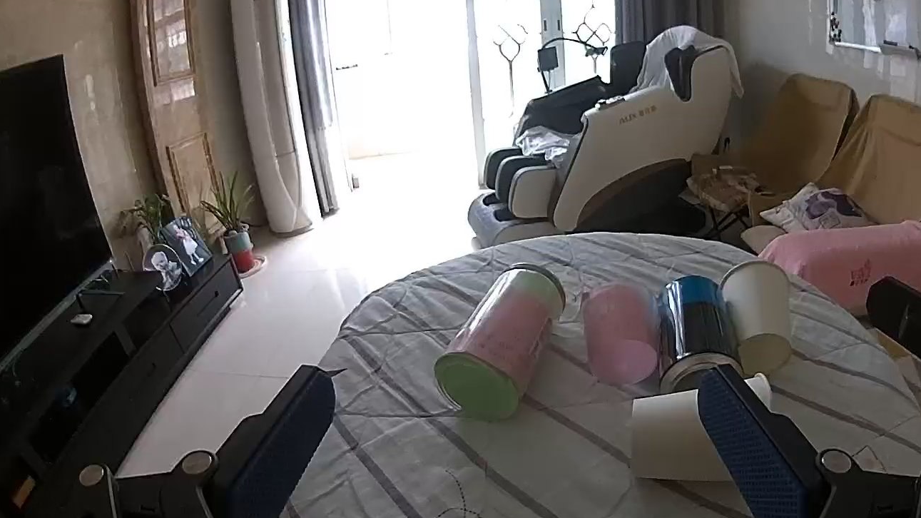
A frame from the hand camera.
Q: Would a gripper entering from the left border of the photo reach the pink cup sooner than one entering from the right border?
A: no
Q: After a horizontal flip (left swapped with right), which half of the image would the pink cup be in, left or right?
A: left
